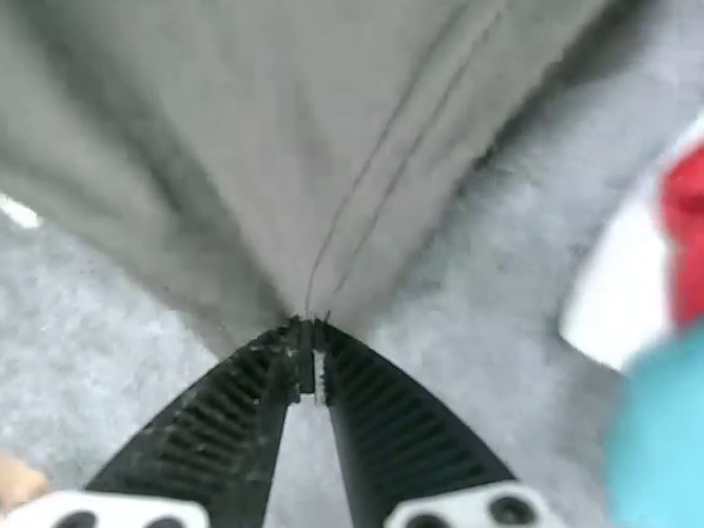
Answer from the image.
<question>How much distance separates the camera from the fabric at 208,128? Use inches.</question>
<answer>5.6</answer>
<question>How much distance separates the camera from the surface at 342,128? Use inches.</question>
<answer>5.6</answer>
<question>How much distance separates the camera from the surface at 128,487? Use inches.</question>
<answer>3.2</answer>
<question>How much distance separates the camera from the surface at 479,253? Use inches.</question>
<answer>6.3</answer>
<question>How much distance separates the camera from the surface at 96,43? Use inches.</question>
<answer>5.3</answer>
